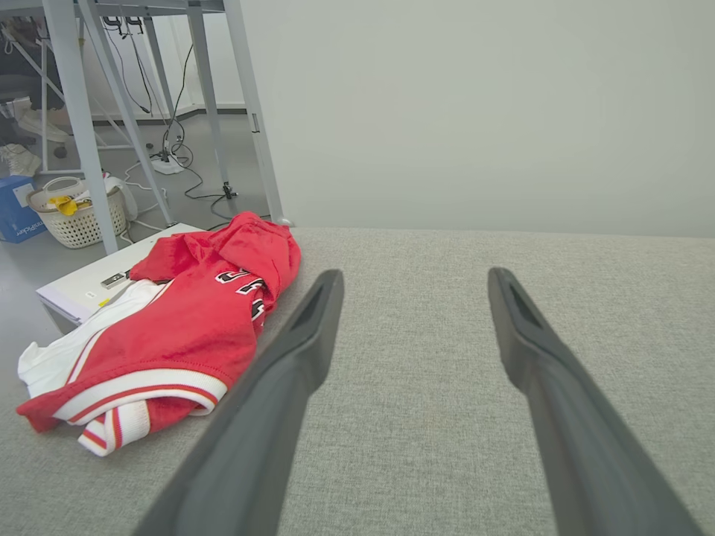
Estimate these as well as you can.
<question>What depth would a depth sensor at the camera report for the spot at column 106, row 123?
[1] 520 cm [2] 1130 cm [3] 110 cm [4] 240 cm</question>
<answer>4</answer>
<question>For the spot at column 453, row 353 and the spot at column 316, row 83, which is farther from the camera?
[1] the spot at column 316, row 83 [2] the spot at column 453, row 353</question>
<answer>1</answer>
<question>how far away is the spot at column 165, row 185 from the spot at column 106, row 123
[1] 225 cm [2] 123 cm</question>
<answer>2</answer>
